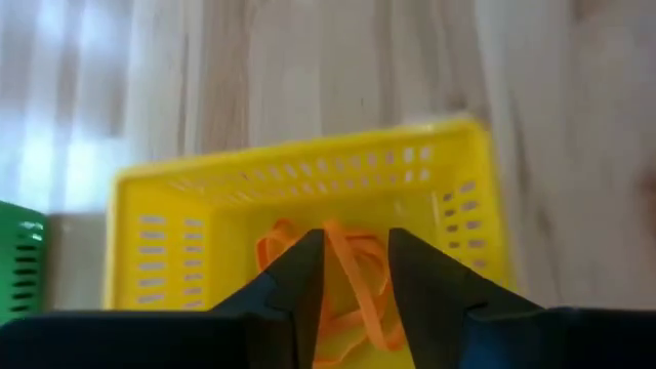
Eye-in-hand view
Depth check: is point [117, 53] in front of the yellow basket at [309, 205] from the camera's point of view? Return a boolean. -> False
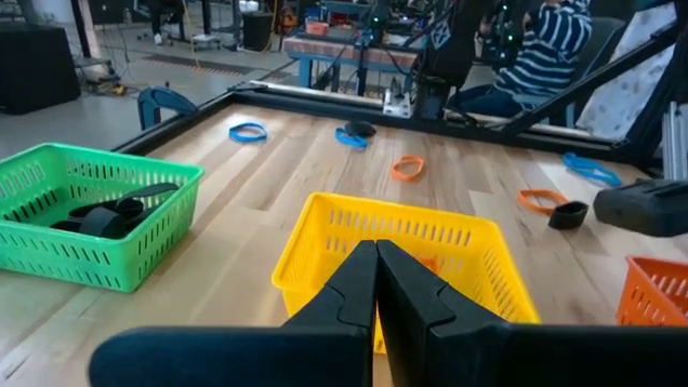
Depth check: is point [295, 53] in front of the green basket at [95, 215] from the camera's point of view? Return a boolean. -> False
